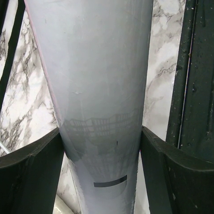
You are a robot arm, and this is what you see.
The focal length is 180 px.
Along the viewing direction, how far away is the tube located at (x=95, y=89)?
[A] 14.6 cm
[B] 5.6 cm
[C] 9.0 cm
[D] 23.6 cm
C
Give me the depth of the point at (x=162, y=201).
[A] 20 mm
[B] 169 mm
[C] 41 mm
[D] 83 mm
D
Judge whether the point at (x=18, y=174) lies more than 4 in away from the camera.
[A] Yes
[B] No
B
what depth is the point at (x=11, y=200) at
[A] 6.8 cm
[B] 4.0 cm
A
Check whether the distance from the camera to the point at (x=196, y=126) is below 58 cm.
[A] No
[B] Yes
B
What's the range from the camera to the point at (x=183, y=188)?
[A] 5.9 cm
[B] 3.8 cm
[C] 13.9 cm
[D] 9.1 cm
A
